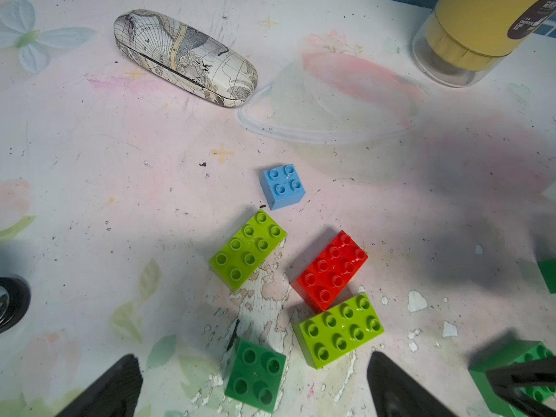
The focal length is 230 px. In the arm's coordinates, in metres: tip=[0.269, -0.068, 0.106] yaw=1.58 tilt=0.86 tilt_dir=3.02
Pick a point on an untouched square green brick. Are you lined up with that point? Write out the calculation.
Untouched square green brick: pixel (256, 375)
Going straight down, the gripper lands at: (233, 340)
Offset right in the picture ≈ 0.012 m
Offset up in the picture ≈ -0.016 m
Picture right, in the arm's axes = (cos(yaw), sin(yaw)) = (cos(1.58), sin(1.58)) = (-0.009, 1.000)
Picture up, in the arm's axes = (-sin(yaw), cos(yaw)) = (-1.000, -0.009)
Move = offset right × picture right + offset up × picture up = 0.012 × (-0.009, 1.000) + (-0.016) × (-1.000, -0.009) = (0.016, 0.012) m
Goal = tip + move = (0.269, -0.068) + (0.016, 0.012) = (0.285, -0.056) m
Distance to move = √(0.016² + 0.012²) = 0.02000 m
Lined up (within 0.02 m)? 0.02000 ≥ 0.02, so no
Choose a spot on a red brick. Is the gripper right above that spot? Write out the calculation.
Red brick: pixel (330, 270)
Going straight down, the gripper lands at: (233, 340)
Offset right in the picture ≈ 0.078 m
Offset up in the picture ≈ 0.050 m
Picture right, in the arm's axes = (cos(yaw), sin(yaw)) = (cos(1.58), sin(1.58)) = (-0.009, 1.000)
Picture up, in the arm's axes = (-sin(yaw), cos(yaw)) = (-1.000, -0.009)
Move = offset right × picture right + offset up × picture up = 0.078 × (-0.009, 1.000) + 0.050 × (-1.000, -0.009) = (-0.051, 0.078) m
Goal = tip + move = (0.269, -0.068) + (-0.051, 0.078) = (0.218, 0.010) m
Distance to move = √((-0.051)² + 0.078²) = 0.093 m
Lined up (within 0.02 m)? 0.093 ≥ 0.02, so no
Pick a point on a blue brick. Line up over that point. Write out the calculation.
Blue brick: pixel (283, 186)
Going straight down, the gripper lands at: (233, 340)
Offset right in the picture ≈ 0.039 m
Offset up in the picture ≈ 0.121 m
Picture right, in the arm's axes = (cos(yaw), sin(yaw)) = (cos(1.58), sin(1.58)) = (-0.009, 1.000)
Picture up, in the arm's axes = (-sin(yaw), cos(yaw)) = (-1.000, -0.009)
Move = offset right × picture right + offset up × picture up = 0.039 × (-0.009, 1.000) + 0.121 × (-1.000, -0.009) = (-0.121, 0.038) m
Goal = tip + move = (0.269, -0.068) + (-0.121, 0.038) = (0.148, -0.030) m
Distance to move = √((-0.121)² + 0.038²) = 0.127 m
Lined up before moving (within 0.02 m)? 0.127 ≥ 0.02, so no
